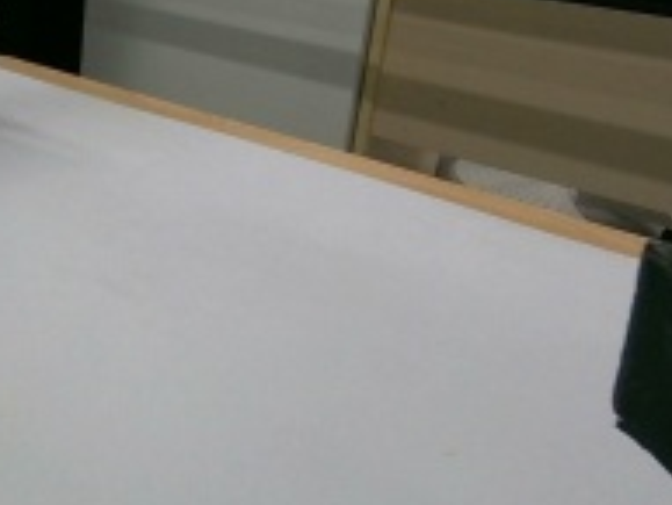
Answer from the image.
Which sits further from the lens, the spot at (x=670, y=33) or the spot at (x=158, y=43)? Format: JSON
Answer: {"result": "spot at (x=158, y=43)"}
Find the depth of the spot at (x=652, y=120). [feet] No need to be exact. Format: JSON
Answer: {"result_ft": 5}
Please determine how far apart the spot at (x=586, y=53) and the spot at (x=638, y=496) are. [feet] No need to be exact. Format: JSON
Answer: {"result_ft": 4}
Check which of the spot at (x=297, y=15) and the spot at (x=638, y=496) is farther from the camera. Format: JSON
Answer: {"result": "spot at (x=297, y=15)"}
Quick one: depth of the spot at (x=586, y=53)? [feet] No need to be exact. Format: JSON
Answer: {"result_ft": 5}
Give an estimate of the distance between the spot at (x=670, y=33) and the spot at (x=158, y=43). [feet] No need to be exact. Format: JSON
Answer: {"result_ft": 3}
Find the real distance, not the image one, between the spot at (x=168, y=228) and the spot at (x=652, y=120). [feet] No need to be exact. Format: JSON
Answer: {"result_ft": 4}
